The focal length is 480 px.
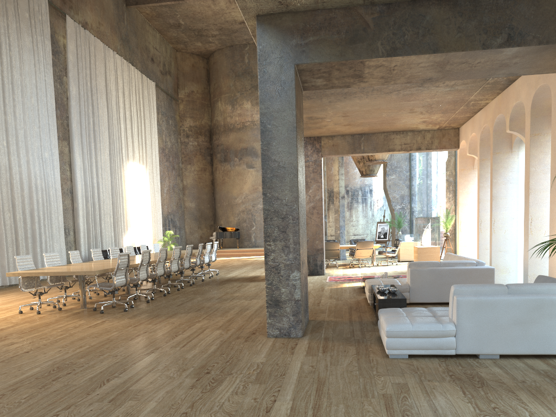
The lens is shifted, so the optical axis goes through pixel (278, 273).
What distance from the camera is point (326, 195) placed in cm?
2012

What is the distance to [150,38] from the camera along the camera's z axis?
23.4 metres

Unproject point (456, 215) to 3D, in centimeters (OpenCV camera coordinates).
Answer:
(797, -258, 2133)

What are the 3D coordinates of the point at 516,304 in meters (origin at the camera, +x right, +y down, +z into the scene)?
(2.31, 0.30, 4.62)

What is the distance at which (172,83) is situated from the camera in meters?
26.4

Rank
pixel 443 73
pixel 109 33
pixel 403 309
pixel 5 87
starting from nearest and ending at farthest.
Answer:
pixel 403 309 < pixel 443 73 < pixel 5 87 < pixel 109 33

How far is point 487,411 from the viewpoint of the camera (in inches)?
134

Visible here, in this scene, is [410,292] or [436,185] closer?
[410,292]

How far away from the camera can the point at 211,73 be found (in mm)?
27828

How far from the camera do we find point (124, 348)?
5.64m

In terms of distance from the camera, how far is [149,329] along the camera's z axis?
671 centimetres

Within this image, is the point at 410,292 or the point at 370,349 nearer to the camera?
the point at 370,349

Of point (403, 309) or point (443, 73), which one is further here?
point (443, 73)

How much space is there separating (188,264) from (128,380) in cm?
792

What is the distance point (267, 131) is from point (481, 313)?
3157mm

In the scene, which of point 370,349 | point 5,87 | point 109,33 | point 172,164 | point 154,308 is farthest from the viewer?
point 172,164

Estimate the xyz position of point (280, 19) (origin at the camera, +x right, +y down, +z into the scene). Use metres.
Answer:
(0.03, -2.96, 5.58)

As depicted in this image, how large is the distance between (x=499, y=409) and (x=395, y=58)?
4.04m

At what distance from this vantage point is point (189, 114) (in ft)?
90.6

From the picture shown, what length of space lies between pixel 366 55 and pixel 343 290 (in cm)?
553

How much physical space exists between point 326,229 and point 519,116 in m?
11.7

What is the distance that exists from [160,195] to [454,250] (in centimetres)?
1462

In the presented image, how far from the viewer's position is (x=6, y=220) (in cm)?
1284
